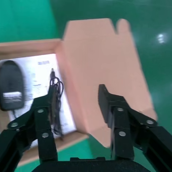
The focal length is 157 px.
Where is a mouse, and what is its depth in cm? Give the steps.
Location: (10, 85)
Endpoints: (7, 60), (13, 114)
Apparent size = √((13 − 7)² + (114 − 60)²) = 54 px
Real size ≈ 11.9 cm
Distance from the camera = focal length × real size / apparent size = 157 × 11.9 / 54 = 34.6 cm
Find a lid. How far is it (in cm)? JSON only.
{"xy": [101, 64], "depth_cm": 42.5}
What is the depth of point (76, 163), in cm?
7.0
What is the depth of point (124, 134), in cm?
9.2
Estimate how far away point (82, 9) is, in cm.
51.0
